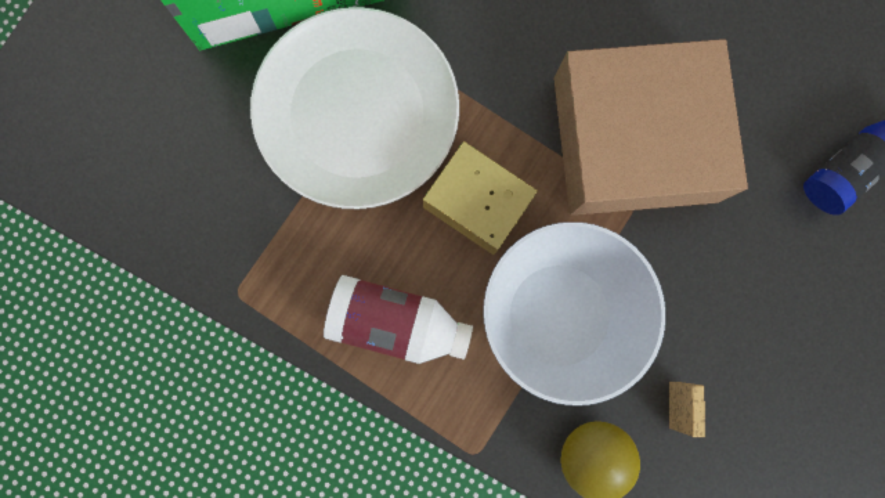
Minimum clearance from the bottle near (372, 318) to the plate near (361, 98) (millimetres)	62mm
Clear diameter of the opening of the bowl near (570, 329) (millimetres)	144mm
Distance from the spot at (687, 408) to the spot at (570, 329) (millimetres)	120mm
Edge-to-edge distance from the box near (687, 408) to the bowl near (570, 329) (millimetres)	44mm
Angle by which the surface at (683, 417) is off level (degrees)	90°
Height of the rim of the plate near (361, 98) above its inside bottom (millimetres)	18mm
